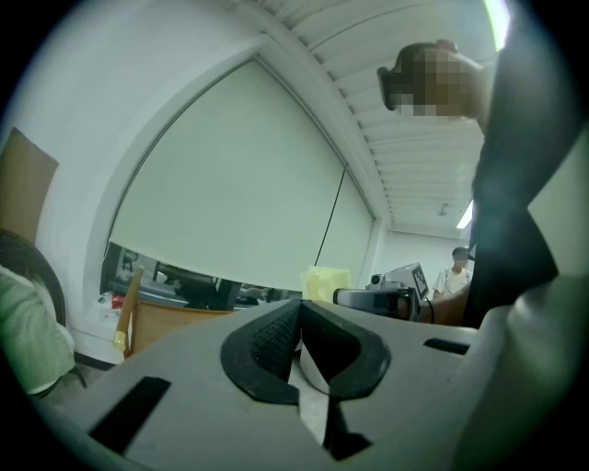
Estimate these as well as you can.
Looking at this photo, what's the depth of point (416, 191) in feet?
6.8ft

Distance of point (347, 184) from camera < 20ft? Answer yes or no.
Yes

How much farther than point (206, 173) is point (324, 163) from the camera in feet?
2.6ft

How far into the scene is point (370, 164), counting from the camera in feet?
6.3ft

